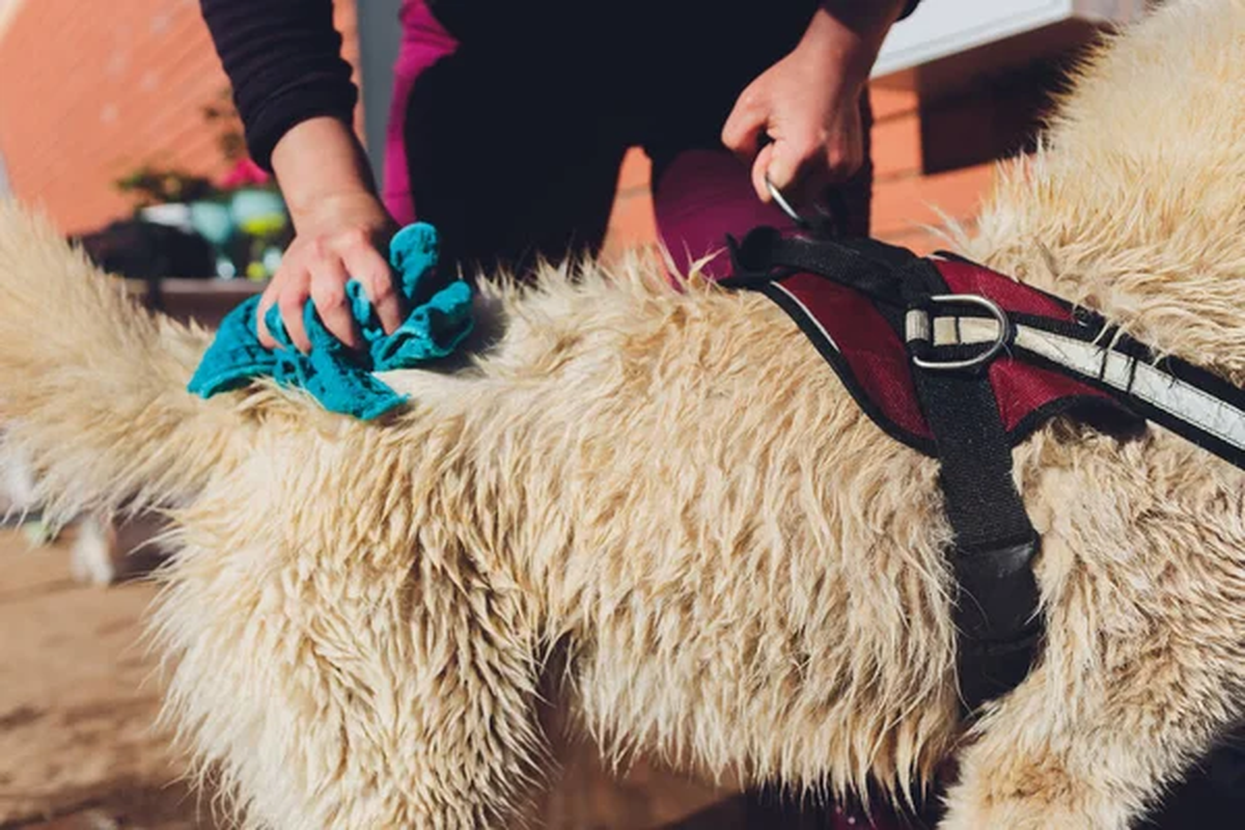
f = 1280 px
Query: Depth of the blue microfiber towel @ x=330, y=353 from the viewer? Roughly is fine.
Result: About 81 centimetres.
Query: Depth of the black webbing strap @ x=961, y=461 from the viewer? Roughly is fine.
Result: About 79 centimetres.
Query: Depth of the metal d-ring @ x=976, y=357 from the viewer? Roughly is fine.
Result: About 79 centimetres.
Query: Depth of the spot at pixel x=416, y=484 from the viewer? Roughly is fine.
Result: About 78 centimetres.
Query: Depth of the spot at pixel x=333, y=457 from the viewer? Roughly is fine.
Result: About 78 centimetres.
